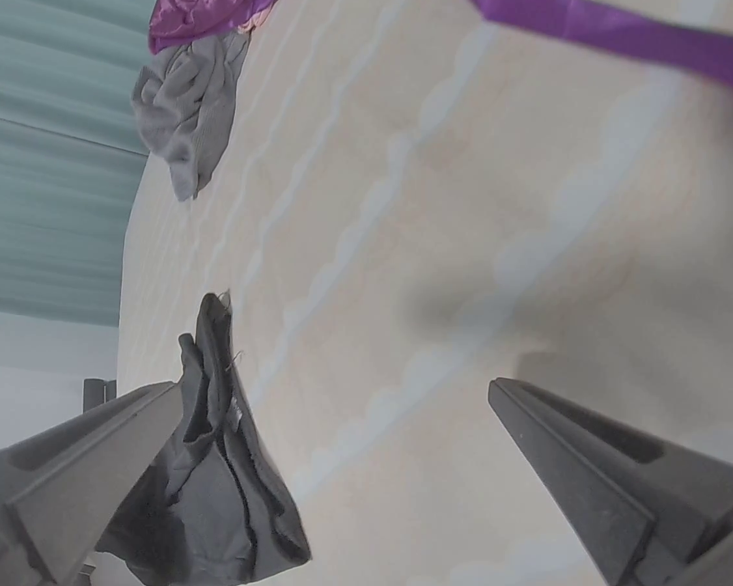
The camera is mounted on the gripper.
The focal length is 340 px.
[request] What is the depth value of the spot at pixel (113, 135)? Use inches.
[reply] 49.1 in
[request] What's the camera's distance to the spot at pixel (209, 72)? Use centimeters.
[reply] 33.4 cm
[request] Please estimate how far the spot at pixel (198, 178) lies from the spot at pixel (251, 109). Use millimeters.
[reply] 122 mm
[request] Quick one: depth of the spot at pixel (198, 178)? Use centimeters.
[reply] 36.2 cm
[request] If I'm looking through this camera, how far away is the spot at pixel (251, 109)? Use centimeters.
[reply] 29.5 cm
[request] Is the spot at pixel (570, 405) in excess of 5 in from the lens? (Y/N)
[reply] N
